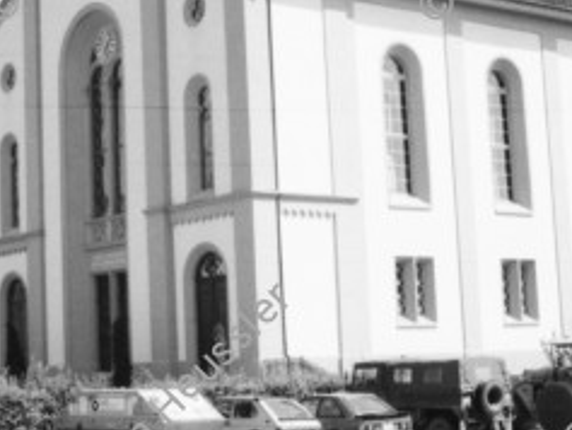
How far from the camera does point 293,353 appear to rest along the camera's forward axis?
32.6 m

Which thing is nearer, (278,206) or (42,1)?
(278,206)

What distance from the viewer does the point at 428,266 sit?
121 ft

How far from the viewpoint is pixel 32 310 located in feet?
129

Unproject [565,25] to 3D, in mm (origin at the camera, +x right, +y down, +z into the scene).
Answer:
(9156, -6266, 42110)

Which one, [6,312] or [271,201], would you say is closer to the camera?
[271,201]

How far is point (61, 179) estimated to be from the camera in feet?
127

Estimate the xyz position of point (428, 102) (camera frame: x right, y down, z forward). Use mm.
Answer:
(4163, -3325, 37346)

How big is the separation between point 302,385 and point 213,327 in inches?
184

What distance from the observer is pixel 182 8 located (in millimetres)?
34818

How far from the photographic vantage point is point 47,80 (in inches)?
1561

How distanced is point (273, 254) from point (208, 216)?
2.25 meters

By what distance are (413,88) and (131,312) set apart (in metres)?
10.7

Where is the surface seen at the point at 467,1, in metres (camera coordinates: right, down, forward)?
(5.50, -6.55, 38.70)

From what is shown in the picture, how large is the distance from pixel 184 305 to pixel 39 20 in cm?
1191

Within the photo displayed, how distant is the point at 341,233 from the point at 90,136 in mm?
9606

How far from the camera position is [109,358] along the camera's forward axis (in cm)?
3763

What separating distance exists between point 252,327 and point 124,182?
7.45 m

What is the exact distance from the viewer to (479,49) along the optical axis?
1545 inches

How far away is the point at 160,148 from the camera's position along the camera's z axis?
35368 mm
